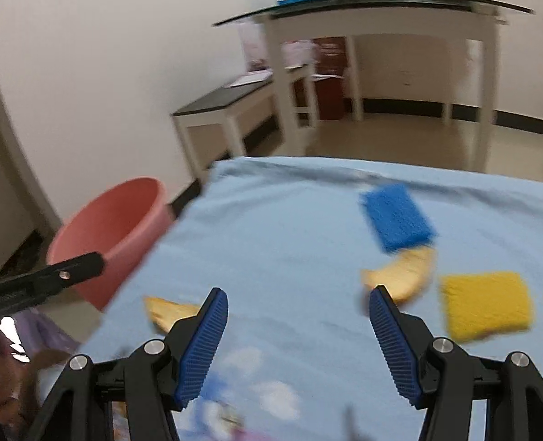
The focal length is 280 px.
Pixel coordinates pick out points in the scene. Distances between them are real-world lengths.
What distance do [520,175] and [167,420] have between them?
155.7 centimetres

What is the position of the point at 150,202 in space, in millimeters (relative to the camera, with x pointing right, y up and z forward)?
(-200, 30, 432)

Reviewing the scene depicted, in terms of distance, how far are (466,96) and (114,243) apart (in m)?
1.96

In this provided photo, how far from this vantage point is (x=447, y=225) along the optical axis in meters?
0.24

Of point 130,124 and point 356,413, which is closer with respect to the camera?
point 356,413

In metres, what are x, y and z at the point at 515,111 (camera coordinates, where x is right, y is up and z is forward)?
(1.596, 0.745, 1.223)

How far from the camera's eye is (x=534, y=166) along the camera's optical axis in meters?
0.97

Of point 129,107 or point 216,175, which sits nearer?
point 216,175

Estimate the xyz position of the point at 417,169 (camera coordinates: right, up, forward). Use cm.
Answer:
(17.6, 6.3, 30.4)

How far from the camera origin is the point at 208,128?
1319 mm

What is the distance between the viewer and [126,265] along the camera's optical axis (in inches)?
11.95

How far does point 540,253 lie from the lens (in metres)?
0.17

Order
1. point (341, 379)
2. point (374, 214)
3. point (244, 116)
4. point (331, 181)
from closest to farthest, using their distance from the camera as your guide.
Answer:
point (341, 379) → point (374, 214) → point (331, 181) → point (244, 116)

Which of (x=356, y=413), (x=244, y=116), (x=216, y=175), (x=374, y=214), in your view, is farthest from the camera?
(x=244, y=116)

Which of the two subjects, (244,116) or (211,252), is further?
(244,116)

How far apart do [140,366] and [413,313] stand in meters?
0.20

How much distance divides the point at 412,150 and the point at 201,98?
110.3cm

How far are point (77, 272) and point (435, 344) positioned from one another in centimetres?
21.6

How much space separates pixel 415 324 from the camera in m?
0.08

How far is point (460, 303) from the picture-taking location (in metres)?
0.17

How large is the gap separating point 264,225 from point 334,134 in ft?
4.78

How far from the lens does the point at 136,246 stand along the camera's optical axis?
309mm

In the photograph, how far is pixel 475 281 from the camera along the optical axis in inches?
6.82
